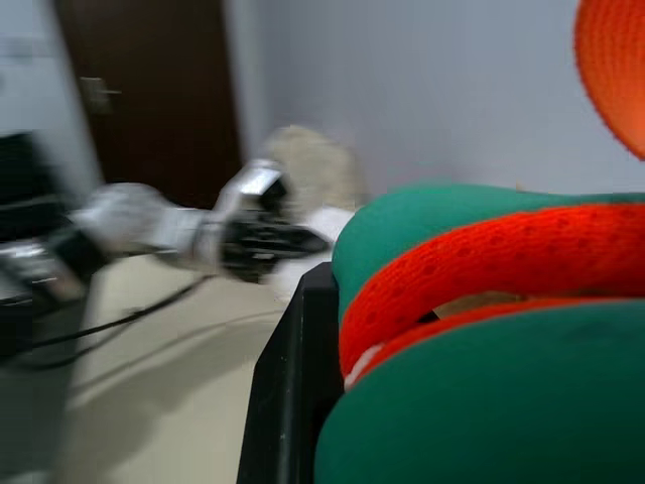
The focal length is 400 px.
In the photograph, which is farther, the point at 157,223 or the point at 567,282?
the point at 157,223

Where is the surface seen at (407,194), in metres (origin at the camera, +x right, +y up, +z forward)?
(0.021, 0.011, 0.092)

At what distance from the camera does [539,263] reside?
68mm

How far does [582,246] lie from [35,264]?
368mm

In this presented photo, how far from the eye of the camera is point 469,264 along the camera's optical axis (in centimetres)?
6.7

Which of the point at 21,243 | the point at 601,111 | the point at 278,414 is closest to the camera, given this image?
the point at 601,111

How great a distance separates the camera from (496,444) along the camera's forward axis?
49 mm

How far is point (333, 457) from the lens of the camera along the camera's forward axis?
55 mm

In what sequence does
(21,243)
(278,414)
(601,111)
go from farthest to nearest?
1. (21,243)
2. (278,414)
3. (601,111)

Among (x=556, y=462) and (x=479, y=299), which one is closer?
(x=556, y=462)

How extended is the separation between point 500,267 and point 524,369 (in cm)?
2.0

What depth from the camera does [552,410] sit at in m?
0.049

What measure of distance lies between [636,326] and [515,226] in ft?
0.073

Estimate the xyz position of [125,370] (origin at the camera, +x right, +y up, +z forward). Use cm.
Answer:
(-19.8, -13.3, 40.7)

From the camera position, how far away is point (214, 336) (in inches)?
17.66

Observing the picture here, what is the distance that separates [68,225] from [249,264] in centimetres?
16.0

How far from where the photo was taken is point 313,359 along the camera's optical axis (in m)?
0.067

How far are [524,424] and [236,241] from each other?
0.317m

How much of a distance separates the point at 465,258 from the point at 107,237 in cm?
35.6

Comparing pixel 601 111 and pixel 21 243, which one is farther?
pixel 21 243

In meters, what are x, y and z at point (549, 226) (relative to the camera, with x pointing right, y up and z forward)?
(0.040, 0.003, 0.068)

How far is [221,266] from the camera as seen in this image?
0.363 meters

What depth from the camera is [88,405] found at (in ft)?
1.220
